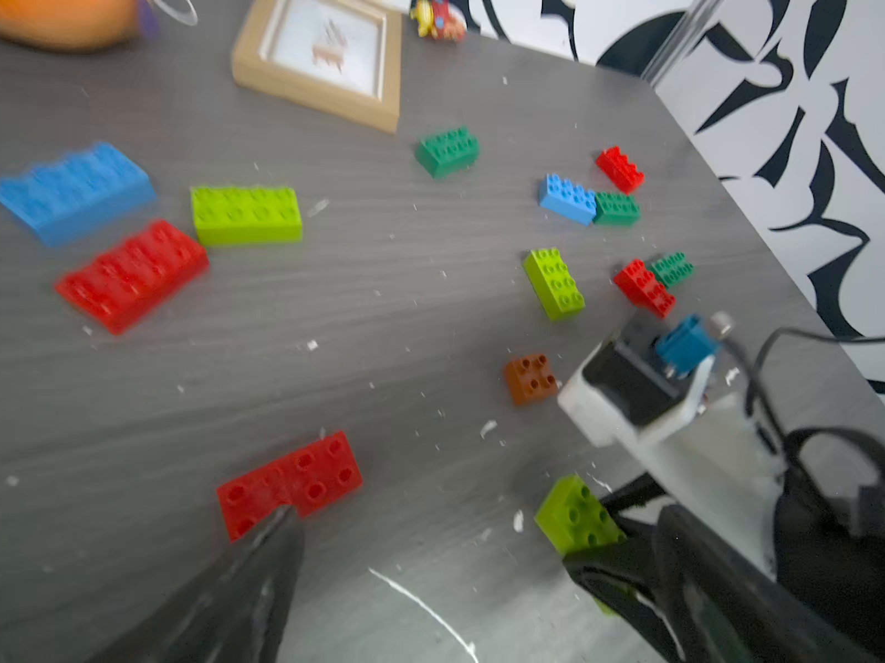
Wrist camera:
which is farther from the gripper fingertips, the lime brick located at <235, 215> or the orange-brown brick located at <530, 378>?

lime brick

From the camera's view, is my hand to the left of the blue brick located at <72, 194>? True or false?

False

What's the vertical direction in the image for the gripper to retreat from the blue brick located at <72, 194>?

down

